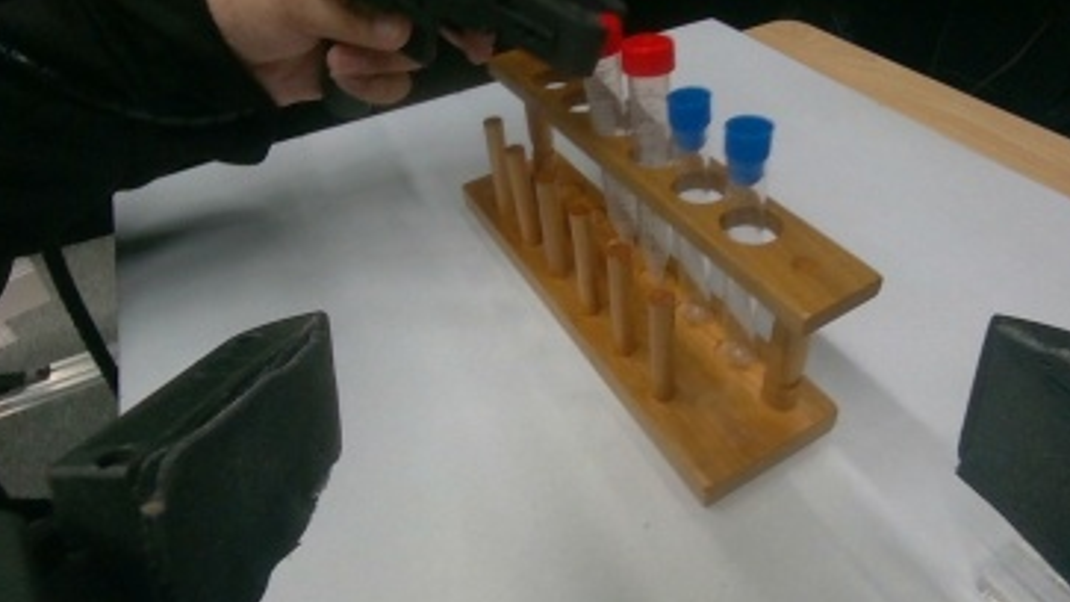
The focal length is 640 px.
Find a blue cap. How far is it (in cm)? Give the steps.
Location: (750, 131)
Edge pixels: (750, 116), (750, 184)
Size in pixels = 184 − 116 = 68 px
Physical size ≈ 2.2 cm
Depth = focal length × physical size ÷ size in pixels = 640 × 2.2 ÷ 68 = 20.7 cm
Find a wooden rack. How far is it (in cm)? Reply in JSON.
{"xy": [729, 417], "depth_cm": 25.8}
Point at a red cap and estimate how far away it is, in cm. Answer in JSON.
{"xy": [649, 45], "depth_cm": 24.0}
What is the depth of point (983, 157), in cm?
40.3
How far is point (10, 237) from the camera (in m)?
0.32
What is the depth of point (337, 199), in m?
0.42
